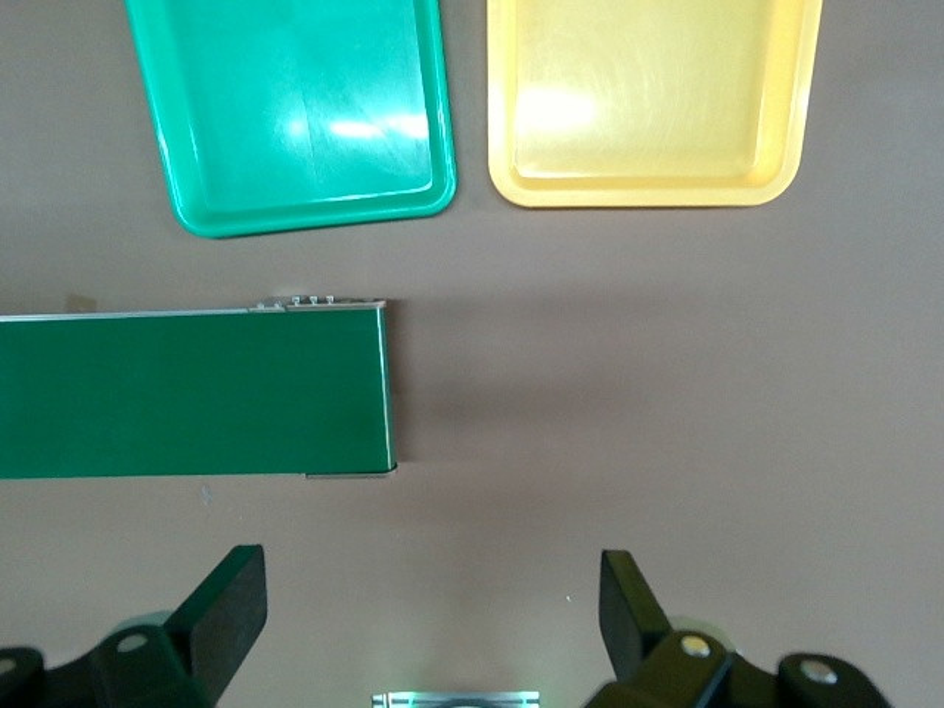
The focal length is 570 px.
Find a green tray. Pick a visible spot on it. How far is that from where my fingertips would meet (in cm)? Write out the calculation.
Where the fingertips would meet: pixel (438, 564), depth ≈ 16.4 cm
Green tray: pixel (300, 111), depth ≈ 50.0 cm
Ahead = object depth − fingertip depth = 50.0 − 16.4 = 33.6 cm
Right of the fingertips ≈ -14.4 cm
Down from the fingertips ≈ -27.6 cm
Straight-line distance = √(ahead² + right² + down²) = √(33.6² + (-14.4)² + (-27.6)²) = 45.8 cm
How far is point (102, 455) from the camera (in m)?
0.512
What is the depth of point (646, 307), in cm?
54.5
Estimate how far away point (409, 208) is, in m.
0.504
